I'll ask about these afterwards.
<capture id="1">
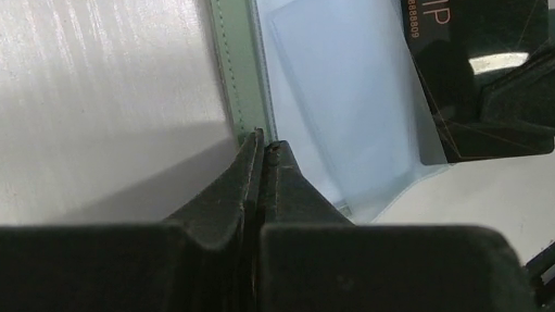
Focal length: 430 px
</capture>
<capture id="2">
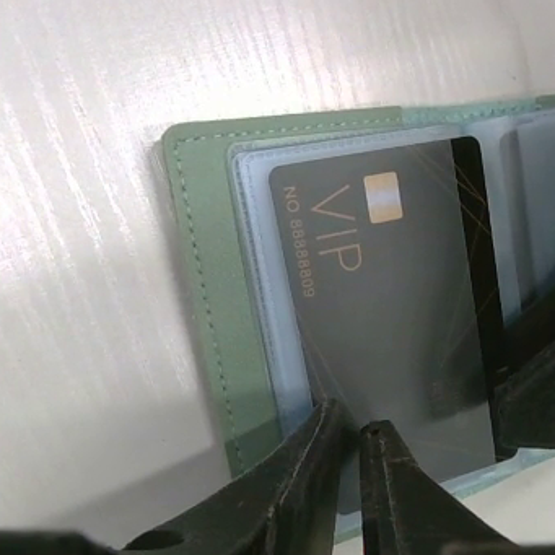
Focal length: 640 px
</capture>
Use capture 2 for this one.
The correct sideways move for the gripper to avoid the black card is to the left.
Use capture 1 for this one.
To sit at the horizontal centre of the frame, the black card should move left.
